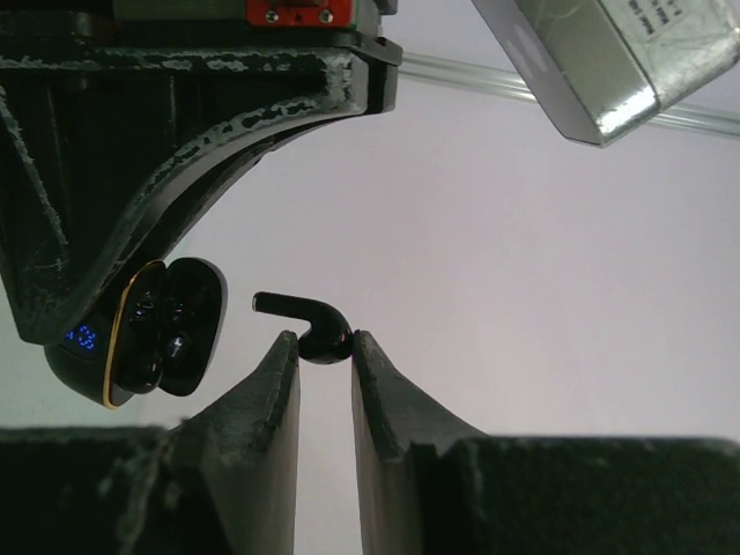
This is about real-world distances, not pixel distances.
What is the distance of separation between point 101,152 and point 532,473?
113 mm

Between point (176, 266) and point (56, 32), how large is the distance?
0.258 ft

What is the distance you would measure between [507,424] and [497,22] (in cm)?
71.0

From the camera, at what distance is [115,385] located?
0.481ft

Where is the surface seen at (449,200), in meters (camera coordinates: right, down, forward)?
(0.126, -0.124, 0.819)

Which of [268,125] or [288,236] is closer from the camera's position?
[268,125]

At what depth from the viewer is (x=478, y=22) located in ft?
2.54

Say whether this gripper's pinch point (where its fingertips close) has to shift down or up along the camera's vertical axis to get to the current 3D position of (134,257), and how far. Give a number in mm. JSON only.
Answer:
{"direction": "up", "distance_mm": 24}

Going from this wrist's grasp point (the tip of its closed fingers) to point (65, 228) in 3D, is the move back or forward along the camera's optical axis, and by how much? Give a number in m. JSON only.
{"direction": "back", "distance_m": 0.030}

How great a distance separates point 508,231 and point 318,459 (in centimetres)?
45.5

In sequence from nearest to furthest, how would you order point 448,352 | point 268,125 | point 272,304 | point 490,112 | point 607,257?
point 268,125, point 272,304, point 448,352, point 607,257, point 490,112

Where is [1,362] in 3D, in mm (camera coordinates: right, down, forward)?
(-293, 68, 369)

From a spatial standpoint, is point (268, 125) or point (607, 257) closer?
point (268, 125)

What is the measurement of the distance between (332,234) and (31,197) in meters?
0.68

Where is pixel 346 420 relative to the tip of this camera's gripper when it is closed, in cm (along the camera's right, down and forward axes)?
(-2.2, 19.1, 57.9)

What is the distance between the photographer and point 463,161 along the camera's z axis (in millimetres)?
838

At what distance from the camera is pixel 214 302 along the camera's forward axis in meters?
0.16

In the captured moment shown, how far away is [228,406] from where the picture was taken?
3.44 inches

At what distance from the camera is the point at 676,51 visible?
87 millimetres

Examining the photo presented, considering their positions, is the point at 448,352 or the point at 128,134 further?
the point at 448,352

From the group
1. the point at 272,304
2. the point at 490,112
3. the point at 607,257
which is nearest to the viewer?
the point at 272,304

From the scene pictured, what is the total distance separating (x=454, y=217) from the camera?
812 millimetres

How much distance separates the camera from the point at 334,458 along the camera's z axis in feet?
2.34

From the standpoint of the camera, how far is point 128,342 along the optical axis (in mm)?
143

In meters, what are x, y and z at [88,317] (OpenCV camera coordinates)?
(-0.082, 0.012, 0.138)

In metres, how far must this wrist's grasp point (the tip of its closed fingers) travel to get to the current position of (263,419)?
0.07
